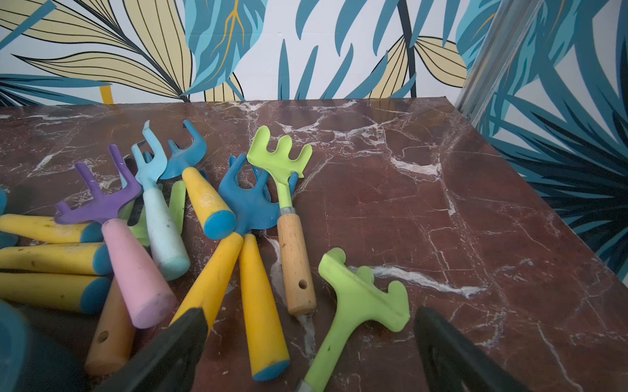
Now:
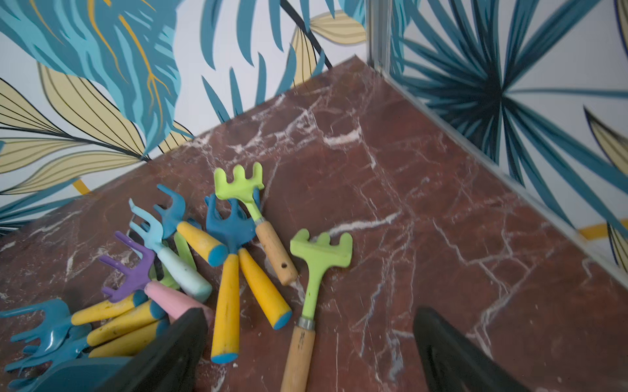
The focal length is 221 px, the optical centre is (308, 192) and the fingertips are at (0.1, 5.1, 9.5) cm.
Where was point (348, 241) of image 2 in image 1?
[403, 295]
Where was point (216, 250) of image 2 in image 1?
[221, 216]
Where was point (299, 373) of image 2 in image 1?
out of view
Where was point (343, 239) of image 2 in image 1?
[394, 289]
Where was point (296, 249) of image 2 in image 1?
[327, 269]
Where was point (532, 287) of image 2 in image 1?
out of view
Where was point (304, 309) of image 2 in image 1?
[312, 370]
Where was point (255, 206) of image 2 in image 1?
[288, 191]
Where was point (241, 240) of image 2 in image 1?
[255, 223]
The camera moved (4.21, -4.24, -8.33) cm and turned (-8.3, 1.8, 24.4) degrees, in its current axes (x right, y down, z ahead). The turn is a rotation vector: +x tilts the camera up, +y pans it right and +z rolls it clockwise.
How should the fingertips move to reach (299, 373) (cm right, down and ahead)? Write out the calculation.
Match in image 1: out of view, so can't triangulate
Depth ≈ 21.2 cm
Right of the camera ≈ -0.8 cm
Down from the camera ≈ 16.2 cm
From the fingertips = (right, down, depth) - fingertips = (-0.8, 16.2, 21.2) - (0.1, 5.1, 9.5) = (-0.9, 11.1, 11.7) cm
Between the fingers? no
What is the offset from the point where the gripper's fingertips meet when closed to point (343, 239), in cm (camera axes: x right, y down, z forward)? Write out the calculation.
Match in image 1: (394, 289)
Lens distortion: small
With the camera's turn undone = (394, 289) rotated by (8.3, -1.8, -24.4) degrees = (407, 213)
Shift in x = 407 - 343 = 64 px
Pixels from centre = 407 - 308 = 99 px
Depth = (focal length × move right - pixels from centre × move ahead) / shift = (221 × 4.21 - 99 × (-8.33)) / 64 = (930.41 - (-824.67)) / 64 = 1755.08 / 64 = 27.4 cm
Right of the camera ≈ 4.4 cm
Down from the camera ≈ 5.5 cm
From the fingertips = (right, down, depth) - fingertips = (4.4, 5.5, 27.4) - (0.1, 5.1, 9.5) = (4.3, 0.4, 17.9) cm
Between the fingers? no
